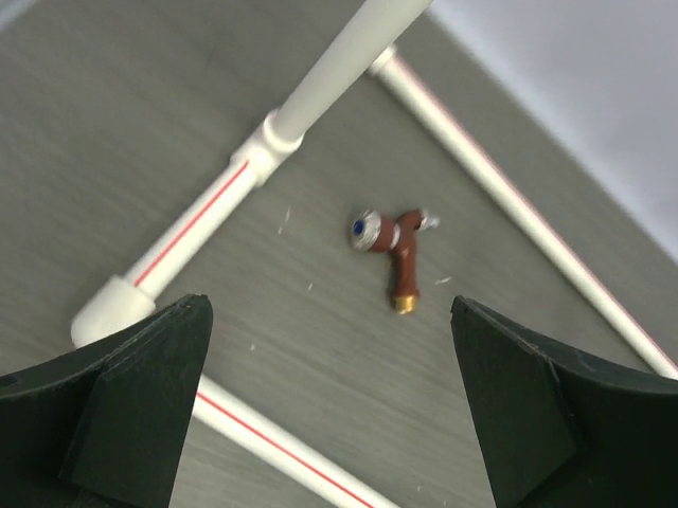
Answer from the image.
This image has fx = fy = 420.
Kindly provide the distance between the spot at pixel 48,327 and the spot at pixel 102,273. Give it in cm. 4.6 cm
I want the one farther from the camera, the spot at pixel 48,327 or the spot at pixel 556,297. the spot at pixel 556,297
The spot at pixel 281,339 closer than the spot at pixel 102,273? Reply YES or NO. NO
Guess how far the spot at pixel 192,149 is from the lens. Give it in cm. 33.7 cm
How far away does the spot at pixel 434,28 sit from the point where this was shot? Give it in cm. 53.2 cm
